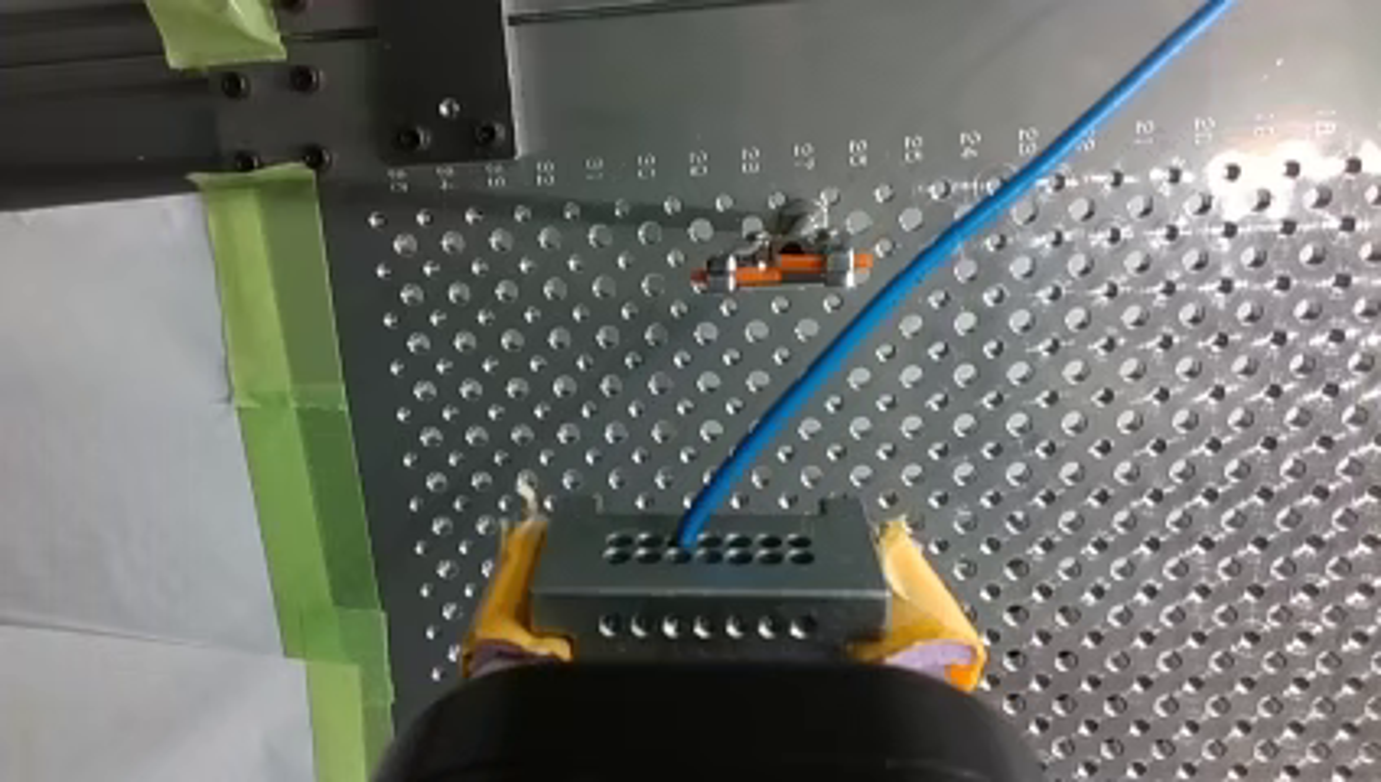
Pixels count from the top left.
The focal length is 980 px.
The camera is 0.382 m above the table.
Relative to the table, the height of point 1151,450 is 0.000 m.
